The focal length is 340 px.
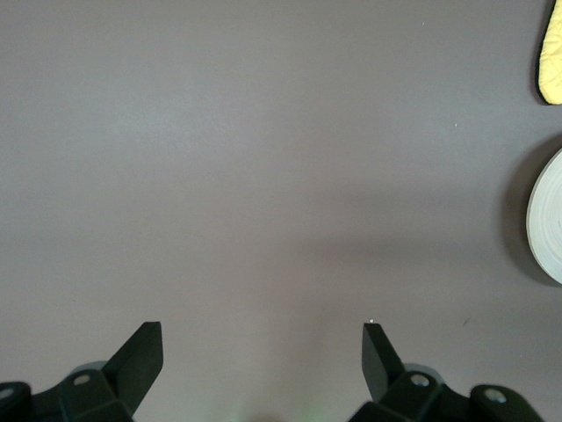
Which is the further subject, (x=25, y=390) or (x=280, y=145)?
(x=280, y=145)

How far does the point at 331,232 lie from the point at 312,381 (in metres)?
0.311

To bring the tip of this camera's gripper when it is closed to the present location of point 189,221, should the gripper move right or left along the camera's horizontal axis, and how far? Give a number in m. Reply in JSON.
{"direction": "left", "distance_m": 0.163}

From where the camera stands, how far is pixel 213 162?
1.992ft

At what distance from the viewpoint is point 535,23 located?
0.573 metres

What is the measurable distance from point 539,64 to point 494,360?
1.830ft

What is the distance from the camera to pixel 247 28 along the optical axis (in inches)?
22.45

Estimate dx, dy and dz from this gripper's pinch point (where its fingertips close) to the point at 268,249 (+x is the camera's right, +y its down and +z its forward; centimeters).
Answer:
(-1.9, 0.2, 47.1)

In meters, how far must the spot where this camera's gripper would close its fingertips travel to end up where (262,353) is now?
0.552

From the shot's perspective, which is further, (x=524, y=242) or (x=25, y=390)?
(x=524, y=242)

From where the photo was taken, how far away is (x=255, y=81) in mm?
584

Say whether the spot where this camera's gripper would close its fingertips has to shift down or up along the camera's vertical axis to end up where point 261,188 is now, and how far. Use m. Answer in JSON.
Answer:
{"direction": "up", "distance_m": 0.109}

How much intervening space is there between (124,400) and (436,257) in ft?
2.051

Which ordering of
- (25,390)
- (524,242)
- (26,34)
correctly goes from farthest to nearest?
(524,242) → (26,34) → (25,390)

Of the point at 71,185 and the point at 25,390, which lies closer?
the point at 25,390

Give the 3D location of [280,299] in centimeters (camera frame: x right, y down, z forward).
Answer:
(-0.6, 16.2, 65.3)

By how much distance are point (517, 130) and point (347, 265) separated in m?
0.389

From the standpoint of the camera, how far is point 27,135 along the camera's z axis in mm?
597

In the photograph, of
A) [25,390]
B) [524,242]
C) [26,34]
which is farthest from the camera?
[524,242]

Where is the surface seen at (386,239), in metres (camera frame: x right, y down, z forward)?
(0.192, 0.046, 0.634)

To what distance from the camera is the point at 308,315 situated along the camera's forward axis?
659 mm

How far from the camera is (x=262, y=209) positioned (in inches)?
24.48

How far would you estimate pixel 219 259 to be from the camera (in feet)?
2.093

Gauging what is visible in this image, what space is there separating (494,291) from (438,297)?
0.110 metres

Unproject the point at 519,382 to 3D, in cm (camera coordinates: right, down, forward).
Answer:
(48.0, 34.2, 68.8)

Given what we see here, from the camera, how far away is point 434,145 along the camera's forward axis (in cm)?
60.6

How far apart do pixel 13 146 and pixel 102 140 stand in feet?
0.521
